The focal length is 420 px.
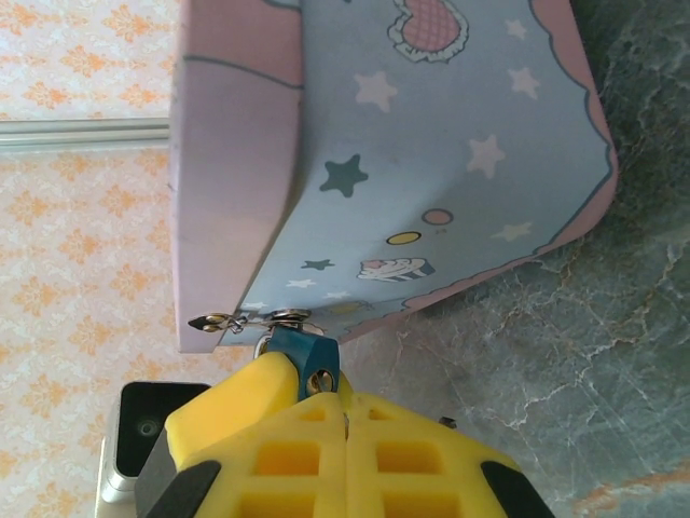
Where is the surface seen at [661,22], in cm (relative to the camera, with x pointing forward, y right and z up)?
(8.9, 6.6, 4.9)

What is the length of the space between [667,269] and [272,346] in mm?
101

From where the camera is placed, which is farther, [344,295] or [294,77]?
[344,295]

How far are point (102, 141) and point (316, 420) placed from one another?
2.537 feet

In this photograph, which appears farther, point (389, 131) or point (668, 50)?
point (668, 50)

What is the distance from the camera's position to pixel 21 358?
0.579 m

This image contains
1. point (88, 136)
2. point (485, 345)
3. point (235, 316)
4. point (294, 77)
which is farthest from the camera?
point (88, 136)

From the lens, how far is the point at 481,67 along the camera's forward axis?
0.071 m

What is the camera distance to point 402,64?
0.223ft

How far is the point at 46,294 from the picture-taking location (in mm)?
615

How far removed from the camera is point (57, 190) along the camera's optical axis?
2.179 ft

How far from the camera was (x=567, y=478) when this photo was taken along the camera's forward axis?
5.12 inches

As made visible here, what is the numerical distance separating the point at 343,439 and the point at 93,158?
2.568 ft

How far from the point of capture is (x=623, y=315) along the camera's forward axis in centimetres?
10.6

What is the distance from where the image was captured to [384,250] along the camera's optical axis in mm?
90

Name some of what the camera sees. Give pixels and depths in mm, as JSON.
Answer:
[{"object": "thin dark metal key", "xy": [345, 422], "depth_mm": 76}]

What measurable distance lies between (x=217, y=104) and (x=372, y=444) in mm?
58

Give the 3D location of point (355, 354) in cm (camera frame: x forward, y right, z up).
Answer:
(27.1, 0.4, -6.4)
